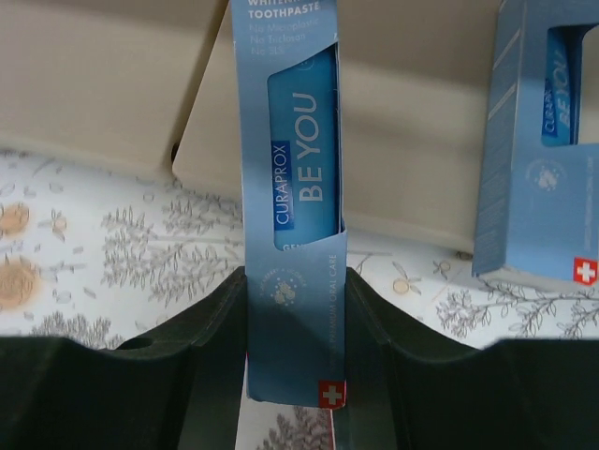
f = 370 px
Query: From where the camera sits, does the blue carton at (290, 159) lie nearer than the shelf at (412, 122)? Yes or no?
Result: yes
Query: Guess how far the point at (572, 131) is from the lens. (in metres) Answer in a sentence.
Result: Relative to the camera, the point at (572, 131) sits at a depth of 0.167 metres.
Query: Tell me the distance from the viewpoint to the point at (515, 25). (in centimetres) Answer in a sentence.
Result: Looking through the camera, the point at (515, 25) is about 18.0 centimetres away.
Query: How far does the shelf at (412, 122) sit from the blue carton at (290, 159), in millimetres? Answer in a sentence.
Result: The distance from the blue carton at (290, 159) to the shelf at (412, 122) is 98 millimetres.
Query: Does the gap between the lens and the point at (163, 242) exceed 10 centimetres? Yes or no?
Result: yes
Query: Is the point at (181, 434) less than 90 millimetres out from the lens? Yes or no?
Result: yes
